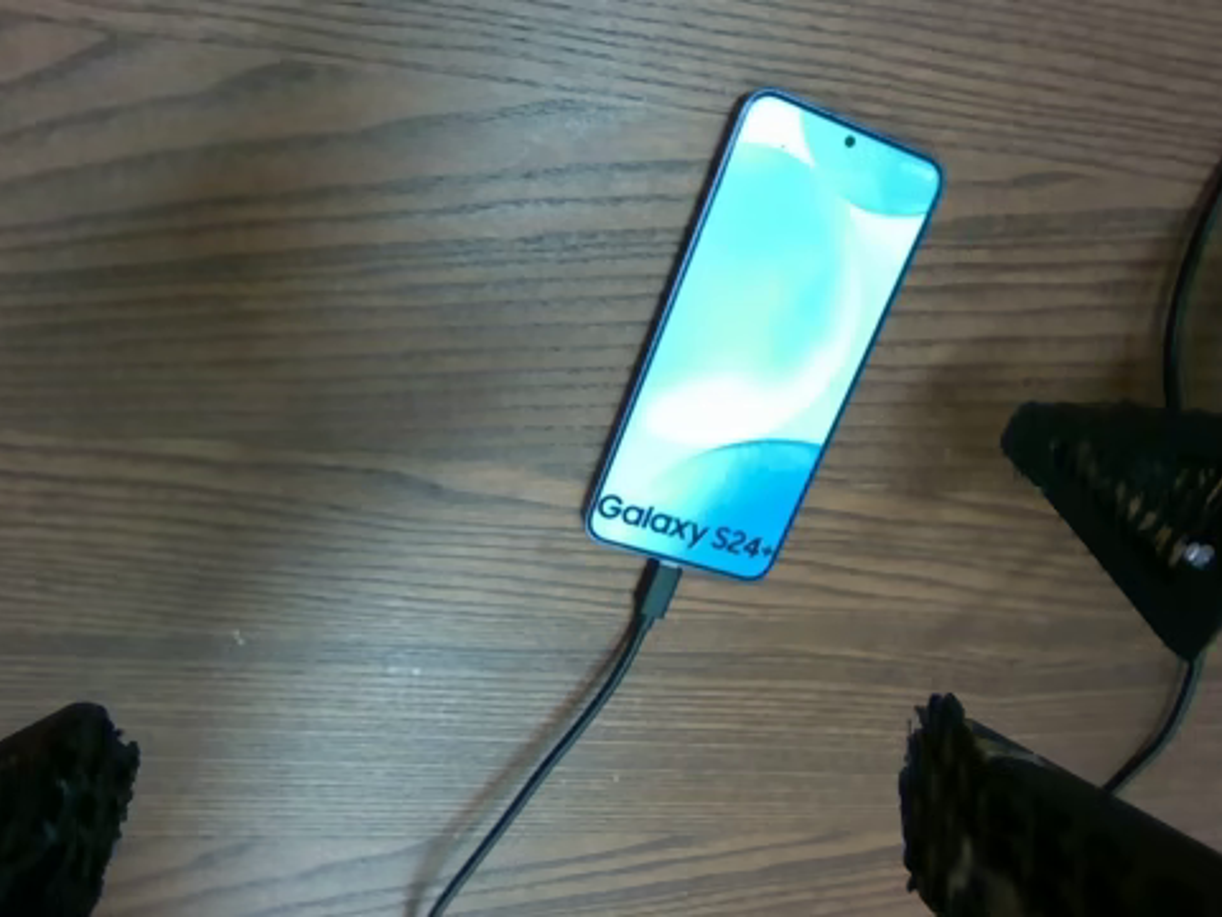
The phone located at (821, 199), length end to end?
It's about 6.3 inches long.

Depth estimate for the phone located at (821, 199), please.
10.8 inches or so.

